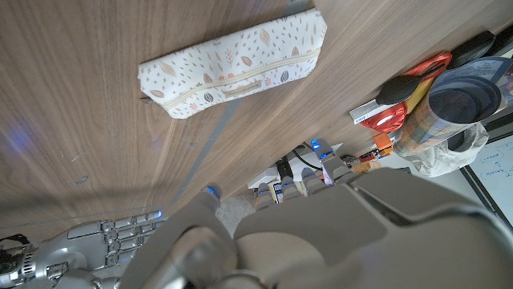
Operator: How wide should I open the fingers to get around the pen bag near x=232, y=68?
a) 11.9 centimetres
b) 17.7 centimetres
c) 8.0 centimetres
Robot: c
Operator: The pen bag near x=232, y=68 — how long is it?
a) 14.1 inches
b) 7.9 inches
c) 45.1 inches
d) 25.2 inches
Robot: b
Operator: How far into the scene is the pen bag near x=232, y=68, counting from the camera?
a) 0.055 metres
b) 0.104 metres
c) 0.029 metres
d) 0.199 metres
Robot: d
